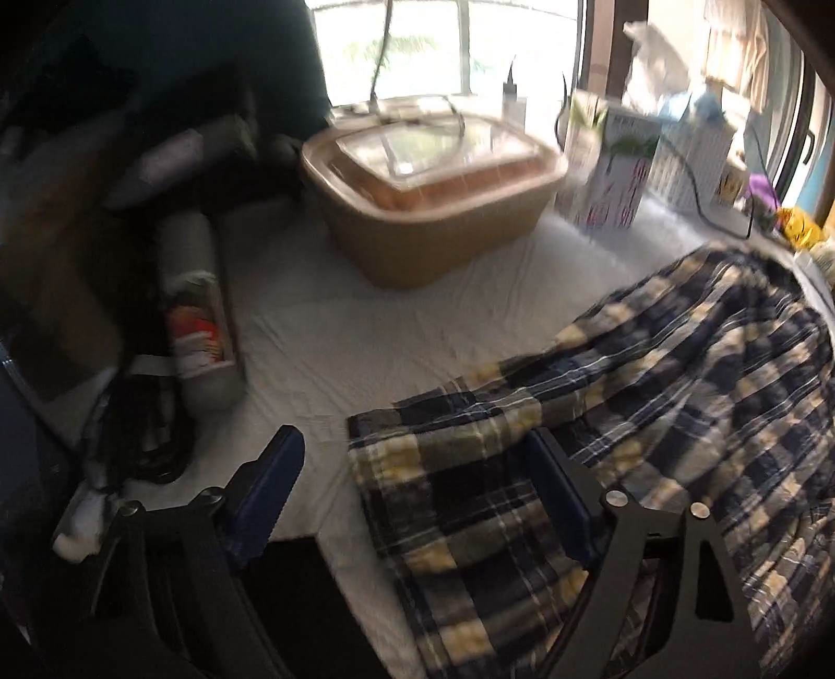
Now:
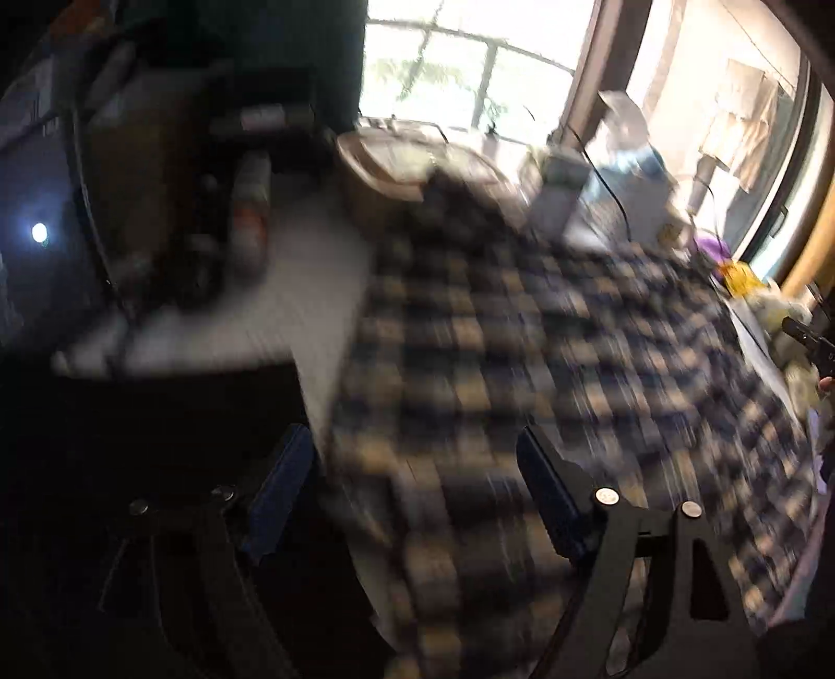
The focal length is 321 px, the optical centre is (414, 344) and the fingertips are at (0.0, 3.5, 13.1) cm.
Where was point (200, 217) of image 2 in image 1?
[143, 324]
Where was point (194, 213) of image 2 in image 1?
[138, 313]
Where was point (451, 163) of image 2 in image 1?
[471, 141]
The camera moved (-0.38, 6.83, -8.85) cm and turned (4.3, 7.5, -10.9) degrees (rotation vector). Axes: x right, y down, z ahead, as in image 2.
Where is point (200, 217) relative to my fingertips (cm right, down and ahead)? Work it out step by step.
Match in image 1: (143, 324)
Lens distortion: too large to triangulate
Estimated depth: about 21.0 cm
Right of the camera: about -17.9 cm
Down from the camera: about -10.7 cm
Offset = (right, down, depth) - fingertips = (-17.9, -10.7, 21.0) - (0.0, 3.5, 13.1) = (-17.9, -14.2, 7.9) cm
Between the fingers? no
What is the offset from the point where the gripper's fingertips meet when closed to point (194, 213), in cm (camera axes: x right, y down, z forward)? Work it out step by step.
Match in image 1: (138, 313)
Lens distortion: too large to triangulate
Estimated depth: about 21.3 cm
Right of the camera: about -19.1 cm
Down from the camera: about -11.4 cm
Offset = (right, down, depth) - fingertips = (-19.1, -11.4, 21.3) - (0.0, 3.5, 13.1) = (-19.1, -14.9, 8.2) cm
Between the fingers? no
